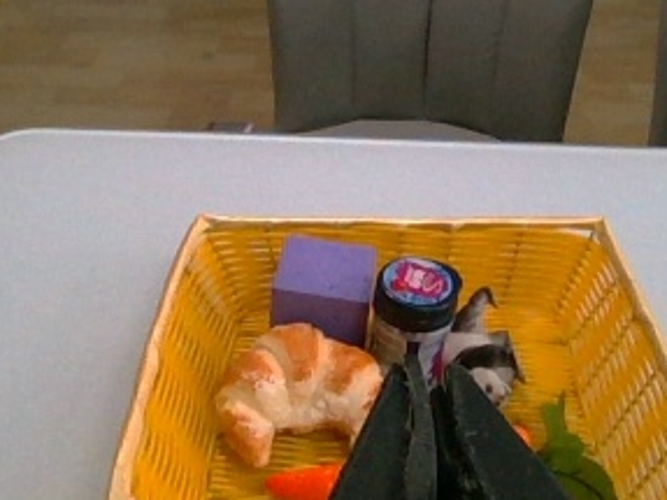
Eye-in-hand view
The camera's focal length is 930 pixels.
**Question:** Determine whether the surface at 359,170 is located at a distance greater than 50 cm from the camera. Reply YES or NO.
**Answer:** YES.

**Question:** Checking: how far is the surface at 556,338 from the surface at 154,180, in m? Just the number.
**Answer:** 0.372

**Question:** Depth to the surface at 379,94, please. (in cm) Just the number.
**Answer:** 138.4

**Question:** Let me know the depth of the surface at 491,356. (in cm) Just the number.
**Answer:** 53.5

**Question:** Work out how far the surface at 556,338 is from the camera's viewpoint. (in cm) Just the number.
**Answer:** 60.0

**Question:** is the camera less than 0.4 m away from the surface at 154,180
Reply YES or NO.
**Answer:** NO.

